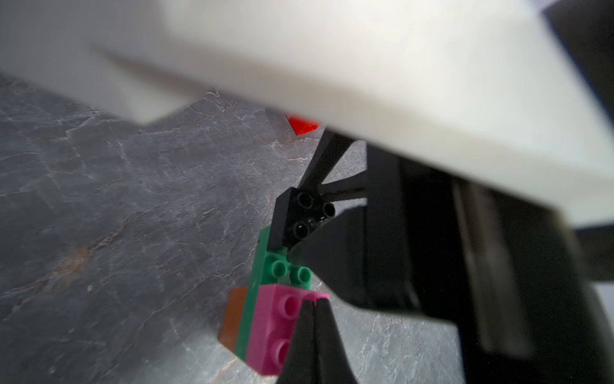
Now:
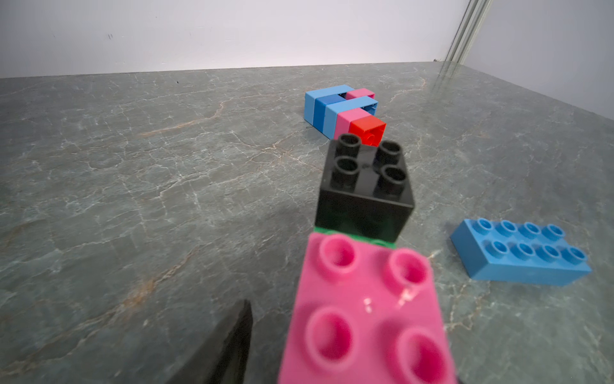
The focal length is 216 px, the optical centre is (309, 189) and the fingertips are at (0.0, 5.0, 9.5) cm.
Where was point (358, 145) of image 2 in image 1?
[310, 209]
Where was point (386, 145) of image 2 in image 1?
[326, 210]
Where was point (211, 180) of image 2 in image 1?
[140, 127]
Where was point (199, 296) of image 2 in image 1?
[143, 263]
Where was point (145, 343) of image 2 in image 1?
[95, 305]
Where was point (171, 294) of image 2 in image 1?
[112, 261]
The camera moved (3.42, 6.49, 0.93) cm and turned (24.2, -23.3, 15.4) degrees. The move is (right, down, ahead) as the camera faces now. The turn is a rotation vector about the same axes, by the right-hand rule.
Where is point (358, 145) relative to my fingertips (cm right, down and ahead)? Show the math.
In image 1: (310, 209)
Lens distortion: small
Corrected for the turn = (310, 209) rotated by (-24.2, 23.3, -15.4) degrees = (433, 304)
Disparity in y = 304 - 145 = 159 px
Pixels from centre = 304 - 189 = 115 px
Depth = (focal length * move down - pixels from centre * move ahead) / disparity = (216 * 6.49 - 115 * 0.93) / 159 = (1401.84 - 106.95) / 159 = 1294.89 / 159 = 8.1 cm
Right of the camera: about 1.8 cm
Down from the camera: about -1.5 cm
From the fingertips = (right, down, depth) - fingertips = (1.8, -1.5, 8.1) - (0.0, 5.0, 9.5) = (1.8, -6.5, -1.4) cm
Is that point where the fingertips would close? no
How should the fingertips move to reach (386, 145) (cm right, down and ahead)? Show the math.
In image 1: (326, 210)
Lens distortion: small
Corrected for the turn = (326, 210) rotated by (-24.2, 23.3, -15.4) degrees = (456, 302)
Disparity in y = 302 - 145 = 157 px
Pixels from centre = 302 - 189 = 113 px
Depth = (focal length * move down - pixels from centre * move ahead) / disparity = (216 * 6.49 - 113 * 0.93) / 157 = (1401.84 - 105.09) / 157 = 1296.75 / 157 = 8.3 cm
Right of the camera = (x - centre x) * depth / focal length = (386 - 309) * 8.3 / 216 = 3.0 cm
Down from the camera = (y - centre y) * depth / focal length = (145 - 189) * 8.3 / 216 = -1.7 cm
From the fingertips = (right, down, depth) - fingertips = (3.0, -1.7, 8.3) - (0.0, 5.0, 9.5) = (3.0, -6.7, -1.2) cm
Is that point where the fingertips would close? no
